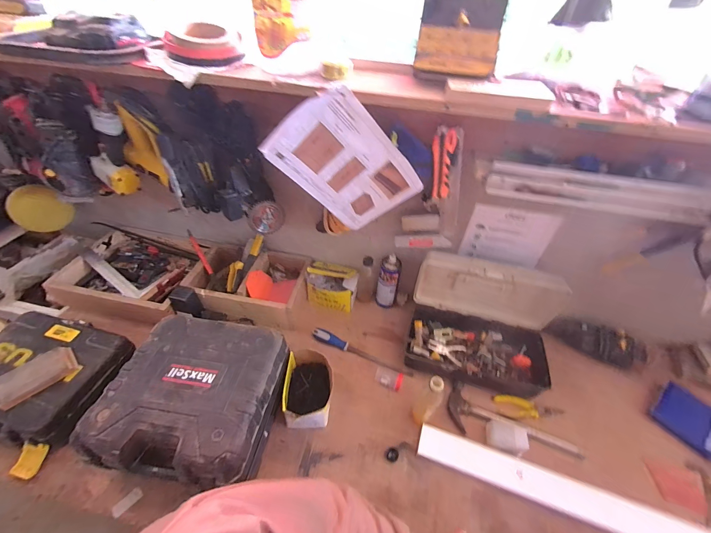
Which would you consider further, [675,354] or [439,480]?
[675,354]

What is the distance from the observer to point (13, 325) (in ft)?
2.789

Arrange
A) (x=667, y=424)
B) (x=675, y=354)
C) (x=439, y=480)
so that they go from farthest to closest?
(x=675, y=354)
(x=667, y=424)
(x=439, y=480)

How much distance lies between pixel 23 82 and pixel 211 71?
22.97 inches

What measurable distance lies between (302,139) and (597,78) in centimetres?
58.2

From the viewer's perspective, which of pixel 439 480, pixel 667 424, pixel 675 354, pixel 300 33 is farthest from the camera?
pixel 675 354

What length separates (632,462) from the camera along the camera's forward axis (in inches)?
29.00

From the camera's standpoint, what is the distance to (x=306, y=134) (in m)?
0.603

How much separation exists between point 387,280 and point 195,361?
21.43 inches

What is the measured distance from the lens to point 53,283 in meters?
0.992

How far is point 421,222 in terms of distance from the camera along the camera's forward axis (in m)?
0.798

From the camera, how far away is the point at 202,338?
0.714 m

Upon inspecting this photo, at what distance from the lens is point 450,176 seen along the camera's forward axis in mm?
690

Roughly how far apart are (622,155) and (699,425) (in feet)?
2.409

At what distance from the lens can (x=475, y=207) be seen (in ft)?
2.587

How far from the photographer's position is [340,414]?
779 millimetres

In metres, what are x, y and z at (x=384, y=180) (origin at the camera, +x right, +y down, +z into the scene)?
(0.062, -0.185, 0.658)

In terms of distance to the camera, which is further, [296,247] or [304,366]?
[296,247]

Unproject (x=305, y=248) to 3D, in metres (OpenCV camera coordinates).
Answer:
(-0.172, -0.064, 1.052)

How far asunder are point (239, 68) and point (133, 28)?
0.806 feet

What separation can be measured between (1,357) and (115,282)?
1.031ft

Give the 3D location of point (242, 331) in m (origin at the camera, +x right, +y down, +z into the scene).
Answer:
(-0.271, 0.155, 0.728)
